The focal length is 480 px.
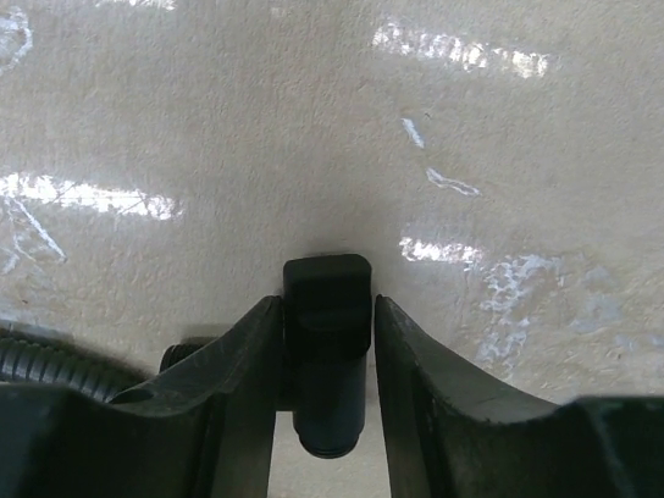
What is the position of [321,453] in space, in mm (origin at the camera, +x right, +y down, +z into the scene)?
(-3, 65, 151)

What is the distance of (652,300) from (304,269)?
0.12m

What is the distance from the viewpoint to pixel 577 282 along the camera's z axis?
0.15m

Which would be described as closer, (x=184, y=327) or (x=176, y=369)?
(x=176, y=369)

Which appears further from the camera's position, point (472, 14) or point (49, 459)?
point (472, 14)

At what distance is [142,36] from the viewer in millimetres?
124

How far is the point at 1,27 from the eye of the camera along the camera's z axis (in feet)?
0.40

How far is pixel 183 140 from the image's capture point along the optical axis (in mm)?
134

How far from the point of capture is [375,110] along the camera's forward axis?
133 mm

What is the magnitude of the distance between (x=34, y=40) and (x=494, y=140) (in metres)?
0.13

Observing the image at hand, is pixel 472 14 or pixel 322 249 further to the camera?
pixel 322 249

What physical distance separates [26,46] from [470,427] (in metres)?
0.14

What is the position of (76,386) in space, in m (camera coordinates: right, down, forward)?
(-0.081, 0.043, 0.150)

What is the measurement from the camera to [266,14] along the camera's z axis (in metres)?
0.12

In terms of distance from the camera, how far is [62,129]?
0.432 ft

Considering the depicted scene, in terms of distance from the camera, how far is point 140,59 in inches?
4.95

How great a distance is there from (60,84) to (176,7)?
38 millimetres

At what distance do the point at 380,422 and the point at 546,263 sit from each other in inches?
3.15

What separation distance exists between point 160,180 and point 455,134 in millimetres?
85

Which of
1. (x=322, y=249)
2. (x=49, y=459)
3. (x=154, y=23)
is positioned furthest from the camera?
(x=322, y=249)

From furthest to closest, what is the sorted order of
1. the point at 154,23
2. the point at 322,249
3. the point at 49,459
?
1. the point at 322,249
2. the point at 154,23
3. the point at 49,459

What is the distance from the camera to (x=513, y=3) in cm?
12.4

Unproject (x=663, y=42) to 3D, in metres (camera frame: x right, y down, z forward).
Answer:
(0.090, -0.056, 0.129)
